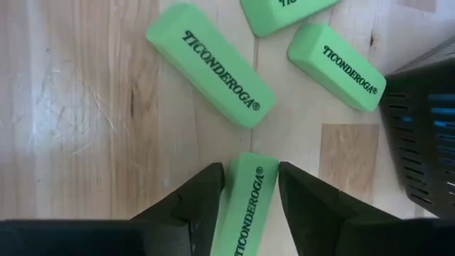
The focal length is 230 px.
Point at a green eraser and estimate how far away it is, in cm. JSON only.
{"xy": [183, 35], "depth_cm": 8.2}
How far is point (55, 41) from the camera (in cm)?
8.1
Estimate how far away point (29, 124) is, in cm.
8.2
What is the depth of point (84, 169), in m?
0.090
